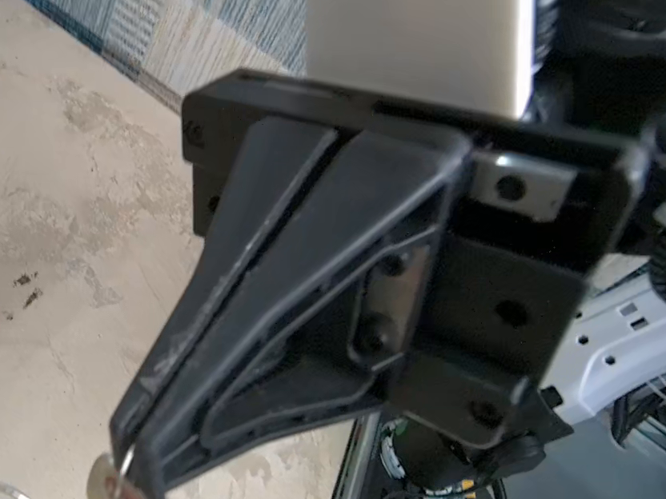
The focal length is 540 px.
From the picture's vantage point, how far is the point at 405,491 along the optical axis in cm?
49.0

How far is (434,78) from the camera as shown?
139mm

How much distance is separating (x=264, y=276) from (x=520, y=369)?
0.233 feet

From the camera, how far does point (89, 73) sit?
651mm

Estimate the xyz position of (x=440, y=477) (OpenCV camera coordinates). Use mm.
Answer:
(83, 180, 492)

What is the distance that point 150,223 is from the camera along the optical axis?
0.541 meters

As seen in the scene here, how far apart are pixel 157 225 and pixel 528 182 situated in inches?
18.37

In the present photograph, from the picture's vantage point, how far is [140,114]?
2.151 feet

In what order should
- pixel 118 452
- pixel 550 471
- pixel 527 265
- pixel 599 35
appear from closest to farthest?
pixel 118 452
pixel 527 265
pixel 599 35
pixel 550 471

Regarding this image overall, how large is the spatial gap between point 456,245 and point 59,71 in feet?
2.079

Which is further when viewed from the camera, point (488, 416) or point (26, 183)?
point (26, 183)

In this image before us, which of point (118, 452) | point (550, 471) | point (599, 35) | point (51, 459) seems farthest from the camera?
point (550, 471)

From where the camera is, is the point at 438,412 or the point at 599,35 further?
the point at 599,35

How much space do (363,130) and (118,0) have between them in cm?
72.8

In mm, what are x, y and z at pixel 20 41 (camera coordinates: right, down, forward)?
(-382, -248, 611)

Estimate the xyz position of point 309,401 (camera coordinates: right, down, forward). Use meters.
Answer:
(-0.006, 0.033, 0.127)

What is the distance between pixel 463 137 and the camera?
0.421 feet

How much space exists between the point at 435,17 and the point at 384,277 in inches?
2.01

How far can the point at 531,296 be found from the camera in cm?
13.8

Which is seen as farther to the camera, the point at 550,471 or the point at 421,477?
the point at 550,471

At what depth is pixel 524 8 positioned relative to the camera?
0.403 feet

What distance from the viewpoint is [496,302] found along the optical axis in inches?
5.54
